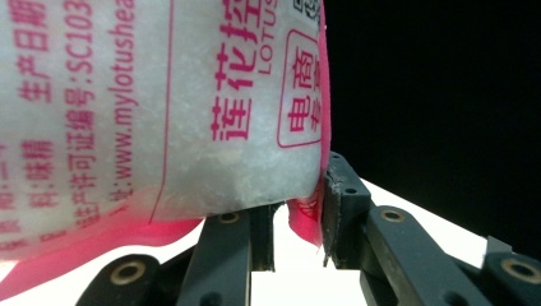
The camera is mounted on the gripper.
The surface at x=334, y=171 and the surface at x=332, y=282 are 0.15 m apart.
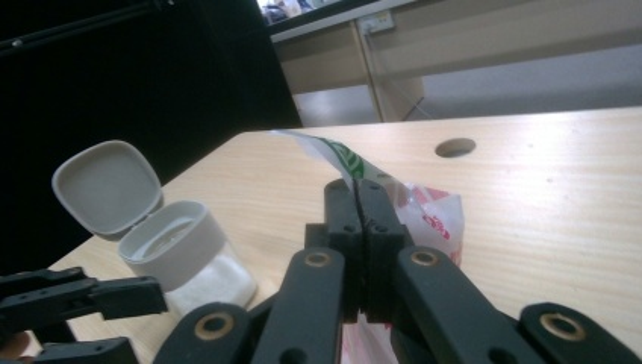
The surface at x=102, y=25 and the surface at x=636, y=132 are 1.39 m apart.
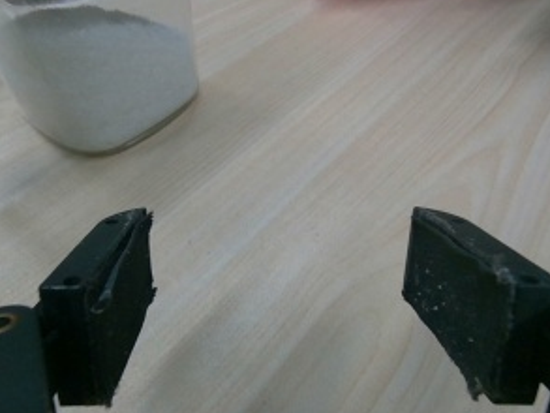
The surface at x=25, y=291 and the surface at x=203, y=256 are 0.06 m apart.
